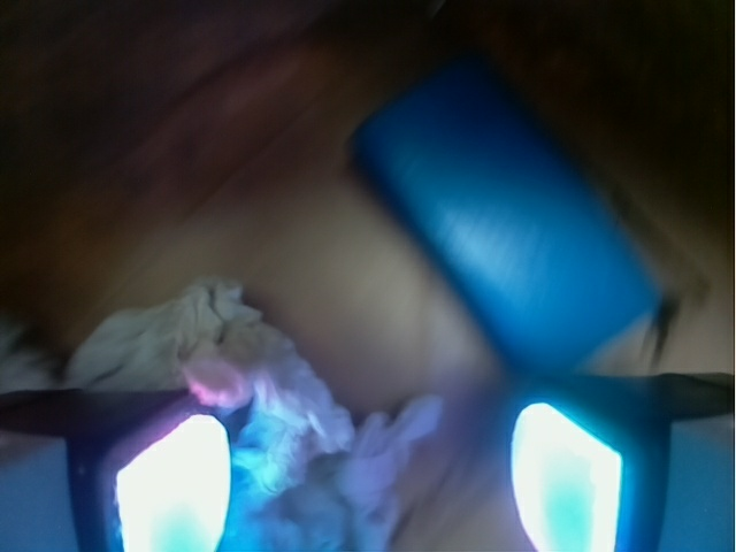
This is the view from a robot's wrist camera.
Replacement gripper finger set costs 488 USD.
is pixel 397,529 closer than 1.9 in to the camera
nope
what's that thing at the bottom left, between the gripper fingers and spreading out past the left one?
It's a crumpled, whitish piece of material, like cloth or tissue.
What depth would a depth sensor at the camera report for pixel 665,304 in inches? No need to be exact. Digits only.
4
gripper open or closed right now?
open
Tell me the distance between the camera and the blue block at 505,219. Answer in inches. No need to be exact. Digits only.
3
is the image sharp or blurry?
blurry, and mostly dim
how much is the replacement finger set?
488 USD
